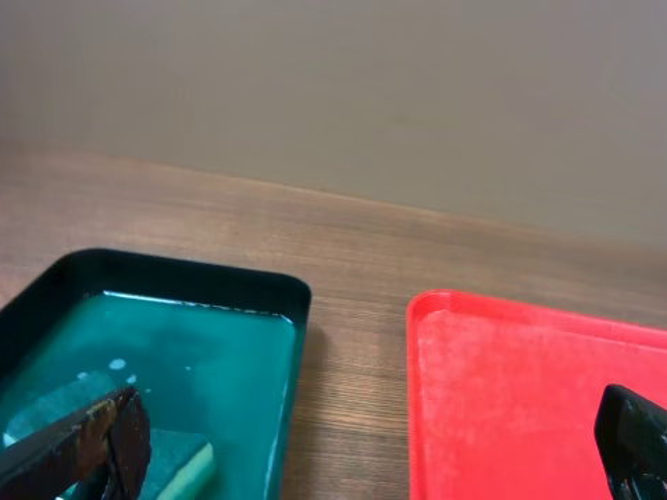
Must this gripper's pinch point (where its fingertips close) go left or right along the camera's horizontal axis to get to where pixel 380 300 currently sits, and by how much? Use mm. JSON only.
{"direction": "right", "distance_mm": 36}

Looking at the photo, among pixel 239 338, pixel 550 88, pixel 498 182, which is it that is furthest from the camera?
pixel 498 182

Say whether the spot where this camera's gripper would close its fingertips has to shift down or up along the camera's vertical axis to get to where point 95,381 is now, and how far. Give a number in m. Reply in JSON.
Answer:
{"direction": "down", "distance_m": 0.041}

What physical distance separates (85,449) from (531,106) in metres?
0.56

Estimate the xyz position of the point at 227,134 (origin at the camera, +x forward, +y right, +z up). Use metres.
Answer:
(0.576, -0.131, 0.145)

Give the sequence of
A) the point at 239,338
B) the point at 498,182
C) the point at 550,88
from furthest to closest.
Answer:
the point at 498,182, the point at 550,88, the point at 239,338

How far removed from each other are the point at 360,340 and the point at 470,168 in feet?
1.01

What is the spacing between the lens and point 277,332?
14.13 inches

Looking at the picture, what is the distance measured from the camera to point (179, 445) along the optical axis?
0.764 ft

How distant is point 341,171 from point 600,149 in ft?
1.08

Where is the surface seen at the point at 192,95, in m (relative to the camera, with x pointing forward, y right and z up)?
(0.556, -0.167, 0.186)

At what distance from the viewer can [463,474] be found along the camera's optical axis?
27.2 cm

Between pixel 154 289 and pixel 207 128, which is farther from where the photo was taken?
pixel 207 128

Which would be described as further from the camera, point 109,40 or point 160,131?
point 160,131

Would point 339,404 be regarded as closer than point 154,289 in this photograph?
Yes

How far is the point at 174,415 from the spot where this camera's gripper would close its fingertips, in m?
0.23

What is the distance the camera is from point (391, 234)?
0.54 meters

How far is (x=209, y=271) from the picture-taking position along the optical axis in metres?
0.36

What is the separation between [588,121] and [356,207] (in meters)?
0.30

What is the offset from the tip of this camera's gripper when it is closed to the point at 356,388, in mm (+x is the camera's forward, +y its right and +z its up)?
(230, 9, -66)

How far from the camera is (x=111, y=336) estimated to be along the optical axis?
0.34 m

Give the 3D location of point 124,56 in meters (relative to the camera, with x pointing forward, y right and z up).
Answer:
(0.541, -0.240, 0.224)

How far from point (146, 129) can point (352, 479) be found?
49.4 centimetres

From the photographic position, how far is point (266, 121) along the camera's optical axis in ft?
1.85

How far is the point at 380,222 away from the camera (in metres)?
0.56

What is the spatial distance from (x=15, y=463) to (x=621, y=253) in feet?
2.23

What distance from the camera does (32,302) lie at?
316 millimetres
